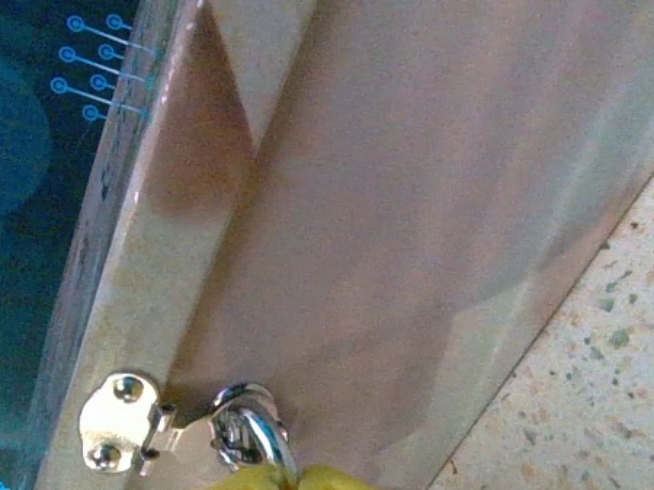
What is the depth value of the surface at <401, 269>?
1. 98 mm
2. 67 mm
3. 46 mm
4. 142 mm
1.
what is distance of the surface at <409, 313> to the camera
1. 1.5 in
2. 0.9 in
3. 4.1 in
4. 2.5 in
3.
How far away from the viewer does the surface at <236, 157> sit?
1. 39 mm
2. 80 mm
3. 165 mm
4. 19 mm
2.
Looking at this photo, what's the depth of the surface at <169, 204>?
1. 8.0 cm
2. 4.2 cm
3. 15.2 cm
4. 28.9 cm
1.
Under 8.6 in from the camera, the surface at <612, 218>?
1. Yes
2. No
1.
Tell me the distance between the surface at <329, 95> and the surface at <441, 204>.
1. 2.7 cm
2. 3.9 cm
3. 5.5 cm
1.
